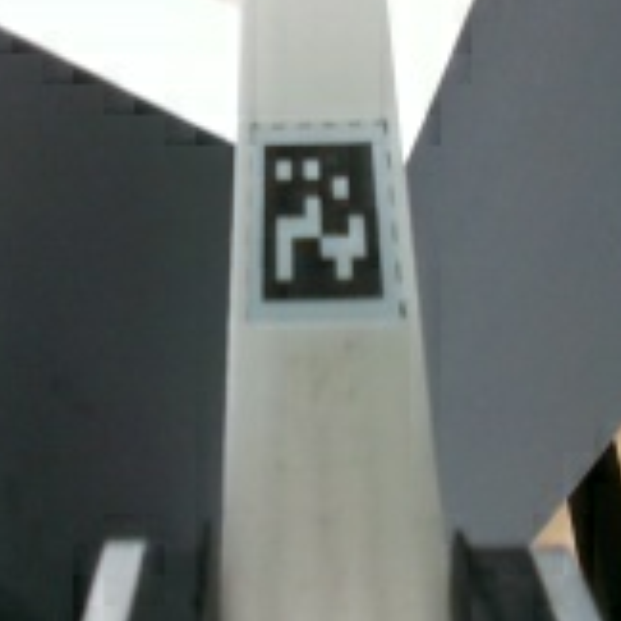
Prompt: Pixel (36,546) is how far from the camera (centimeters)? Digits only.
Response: 35.7

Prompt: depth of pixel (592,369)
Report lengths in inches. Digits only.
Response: 11.2

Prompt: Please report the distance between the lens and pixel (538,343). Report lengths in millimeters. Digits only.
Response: 275

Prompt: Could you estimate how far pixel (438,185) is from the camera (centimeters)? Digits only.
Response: 23.2

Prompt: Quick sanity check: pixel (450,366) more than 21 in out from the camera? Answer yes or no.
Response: No.

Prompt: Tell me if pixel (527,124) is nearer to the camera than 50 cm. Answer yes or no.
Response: Yes.

